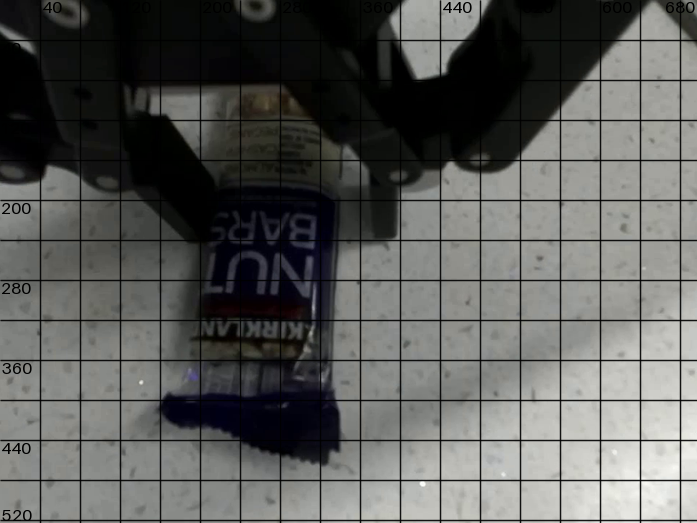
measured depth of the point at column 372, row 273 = 16.3 cm
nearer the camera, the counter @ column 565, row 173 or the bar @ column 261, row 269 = The bar
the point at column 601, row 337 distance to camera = 15.4 cm
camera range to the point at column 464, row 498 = 13.9 cm
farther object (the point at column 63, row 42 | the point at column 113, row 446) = The point at column 113, row 446
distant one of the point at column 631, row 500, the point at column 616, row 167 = The point at column 616, row 167
